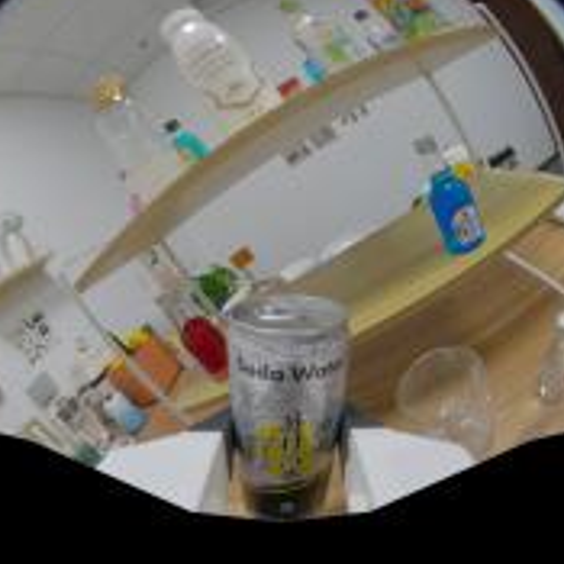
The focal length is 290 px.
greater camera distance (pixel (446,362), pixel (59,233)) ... Pixel (59,233).
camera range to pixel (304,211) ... 1.983 m.
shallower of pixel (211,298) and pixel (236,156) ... Pixel (236,156).
